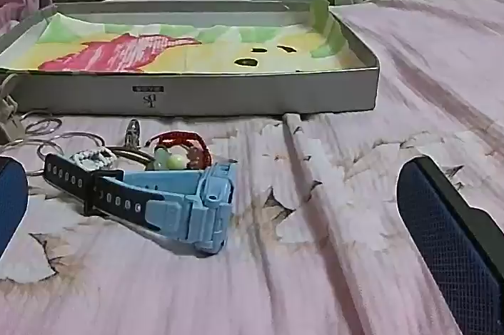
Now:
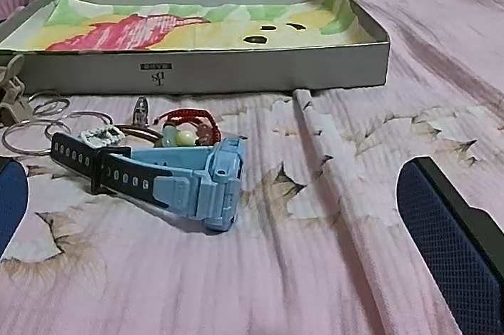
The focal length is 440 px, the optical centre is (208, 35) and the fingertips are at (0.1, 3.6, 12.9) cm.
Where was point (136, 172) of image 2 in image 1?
[129, 196]
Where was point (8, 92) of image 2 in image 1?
[1, 111]
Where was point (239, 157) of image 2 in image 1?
[230, 182]
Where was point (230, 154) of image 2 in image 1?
[222, 179]
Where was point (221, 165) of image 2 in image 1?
[212, 191]
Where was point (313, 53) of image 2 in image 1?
[303, 77]
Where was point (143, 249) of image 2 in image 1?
[134, 272]
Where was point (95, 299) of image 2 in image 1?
[88, 320]
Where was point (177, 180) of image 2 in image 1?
[169, 204]
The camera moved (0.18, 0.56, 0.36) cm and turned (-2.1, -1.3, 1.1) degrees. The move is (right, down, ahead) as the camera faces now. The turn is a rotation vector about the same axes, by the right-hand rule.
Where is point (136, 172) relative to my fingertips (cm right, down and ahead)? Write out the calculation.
Same point in image 1: (129, 196)
Lens distortion: too large to triangulate
Depth ≈ 19.8 cm
Right of the camera ≈ -3.4 cm
Down from the camera ≈ 6.5 cm
From the fingertips = (right, down, depth) - fingertips = (-3.4, 6.5, 19.8) - (0.1, 3.6, 12.9) = (-3.5, 2.9, 6.9) cm
If I closed now, would that point be between the fingertips? no
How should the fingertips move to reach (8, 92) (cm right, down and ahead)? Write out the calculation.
Same point in image 1: (1, 111)
Lens distortion: too large to triangulate
Depth ≈ 27.8 cm
Right of the camera ≈ -13.7 cm
Down from the camera ≈ 3.9 cm
From the fingertips = (right, down, depth) - fingertips = (-13.7, 3.9, 27.8) - (0.1, 3.6, 12.9) = (-13.8, 0.3, 14.9) cm
If I closed now, would that point be between the fingertips? no
